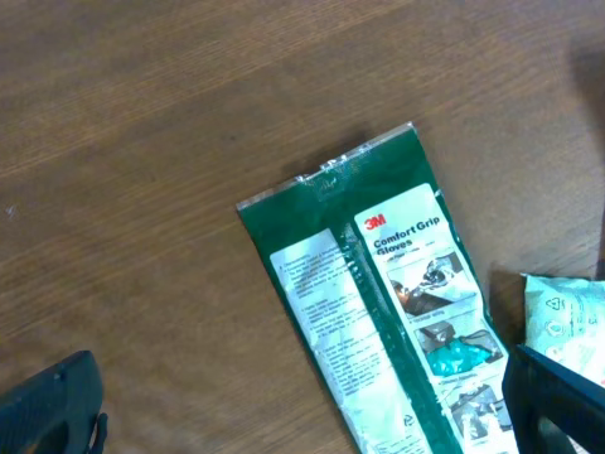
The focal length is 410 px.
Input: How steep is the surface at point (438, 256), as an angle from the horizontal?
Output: 10 degrees
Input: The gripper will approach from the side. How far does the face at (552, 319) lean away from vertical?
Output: 49 degrees
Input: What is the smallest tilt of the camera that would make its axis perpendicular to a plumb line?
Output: 85 degrees
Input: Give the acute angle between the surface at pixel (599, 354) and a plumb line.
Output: 78 degrees
